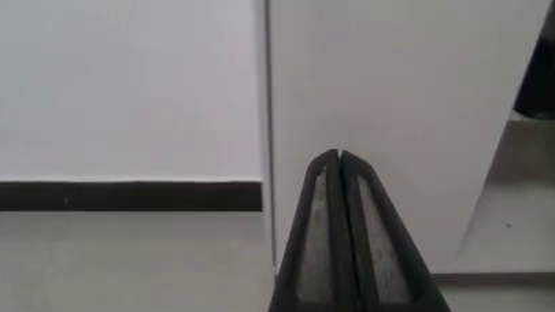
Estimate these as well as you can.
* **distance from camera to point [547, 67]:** 22.0 in
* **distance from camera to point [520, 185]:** 27.4 in
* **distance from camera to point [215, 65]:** 27.0 in
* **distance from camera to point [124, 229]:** 32.1 in
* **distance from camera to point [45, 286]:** 28.8 in
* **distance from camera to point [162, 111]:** 28.9 in
